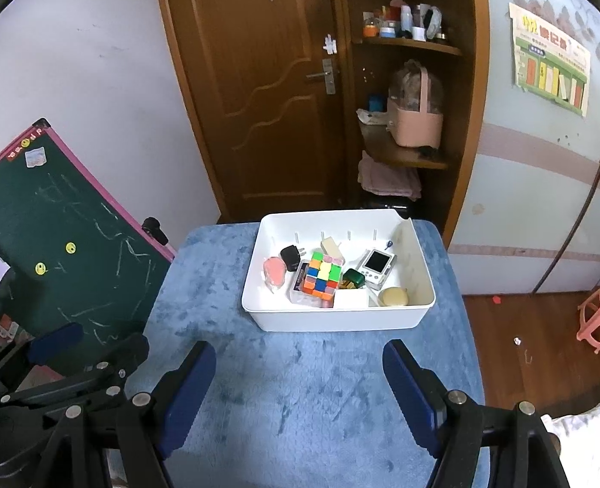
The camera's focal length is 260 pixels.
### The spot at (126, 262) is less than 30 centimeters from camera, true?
nope

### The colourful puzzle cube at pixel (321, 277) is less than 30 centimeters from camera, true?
nope

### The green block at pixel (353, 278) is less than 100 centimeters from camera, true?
yep

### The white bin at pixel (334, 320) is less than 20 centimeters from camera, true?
nope

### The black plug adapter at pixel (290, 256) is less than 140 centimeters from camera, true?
yep

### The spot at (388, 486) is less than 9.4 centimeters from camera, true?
nope

